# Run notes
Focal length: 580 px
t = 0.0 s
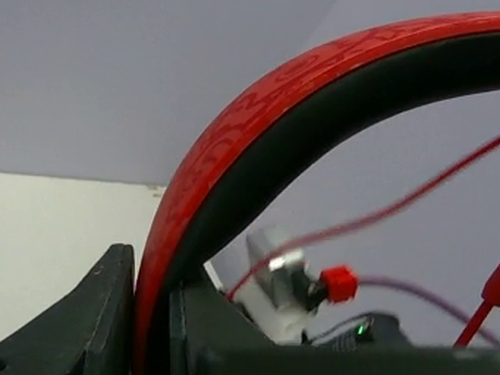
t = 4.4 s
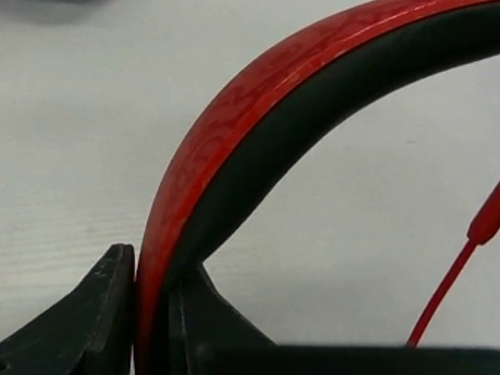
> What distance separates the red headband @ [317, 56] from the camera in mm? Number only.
106
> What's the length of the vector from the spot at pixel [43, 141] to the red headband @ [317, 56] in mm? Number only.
261
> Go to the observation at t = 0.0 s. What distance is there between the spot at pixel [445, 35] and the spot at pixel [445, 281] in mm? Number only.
778
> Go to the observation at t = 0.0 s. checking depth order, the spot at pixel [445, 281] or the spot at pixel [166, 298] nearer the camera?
spot at pixel [166, 298]
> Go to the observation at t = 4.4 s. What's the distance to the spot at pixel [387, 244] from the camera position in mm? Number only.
423
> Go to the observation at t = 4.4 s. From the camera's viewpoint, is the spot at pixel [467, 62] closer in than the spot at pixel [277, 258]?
yes
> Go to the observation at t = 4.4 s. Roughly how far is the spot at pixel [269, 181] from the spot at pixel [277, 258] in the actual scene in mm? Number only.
272
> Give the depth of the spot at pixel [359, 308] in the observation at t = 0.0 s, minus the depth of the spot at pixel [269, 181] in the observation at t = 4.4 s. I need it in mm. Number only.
799
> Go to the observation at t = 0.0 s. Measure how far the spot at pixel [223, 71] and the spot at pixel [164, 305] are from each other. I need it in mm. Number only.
886
